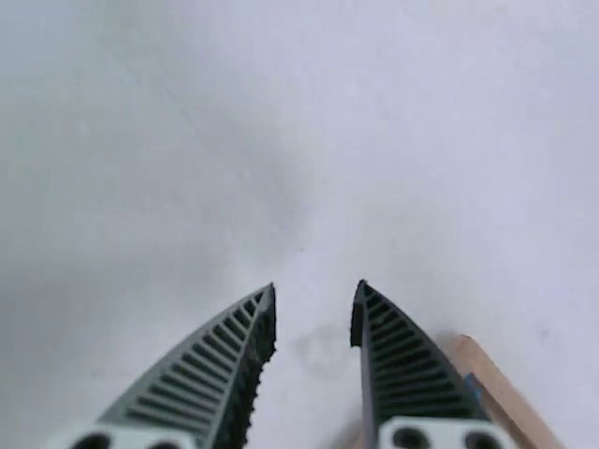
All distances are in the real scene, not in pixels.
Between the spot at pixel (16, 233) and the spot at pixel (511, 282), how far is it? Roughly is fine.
Somewhere around 194 millimetres.

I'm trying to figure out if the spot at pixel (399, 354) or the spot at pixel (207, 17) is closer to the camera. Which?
Looks like the spot at pixel (399, 354).

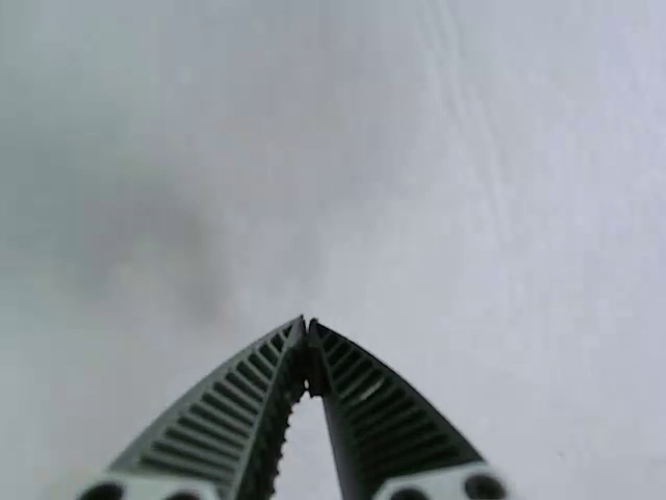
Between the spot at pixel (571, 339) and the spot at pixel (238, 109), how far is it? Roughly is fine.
Somewhere around 141 millimetres.

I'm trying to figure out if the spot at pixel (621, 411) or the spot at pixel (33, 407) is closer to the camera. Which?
Looks like the spot at pixel (33, 407).

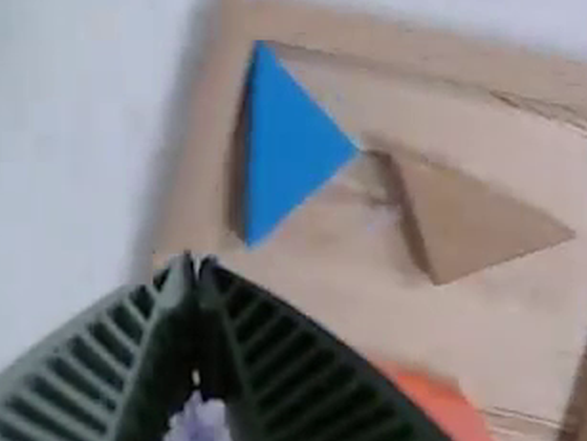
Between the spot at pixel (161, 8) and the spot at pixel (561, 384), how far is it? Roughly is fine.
Somewhere around 129 millimetres.

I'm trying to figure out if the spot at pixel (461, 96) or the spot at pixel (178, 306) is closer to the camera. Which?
Looks like the spot at pixel (178, 306).

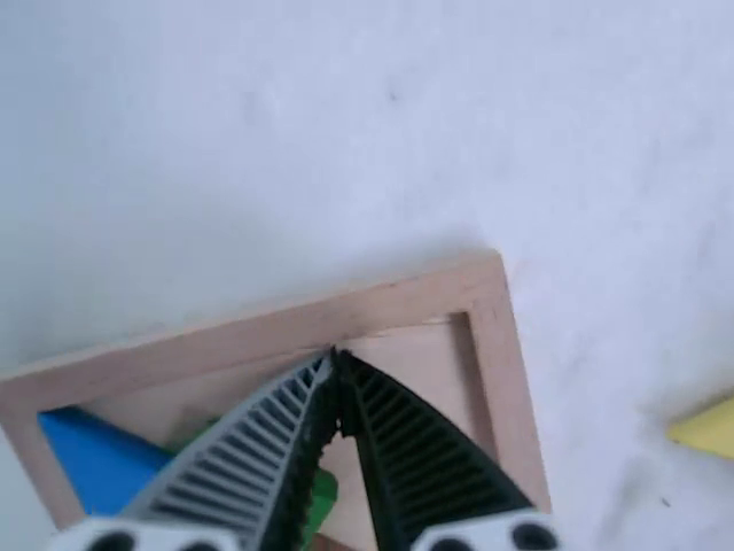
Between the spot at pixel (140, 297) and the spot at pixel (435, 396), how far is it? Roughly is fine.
Somewhere around 70 millimetres.

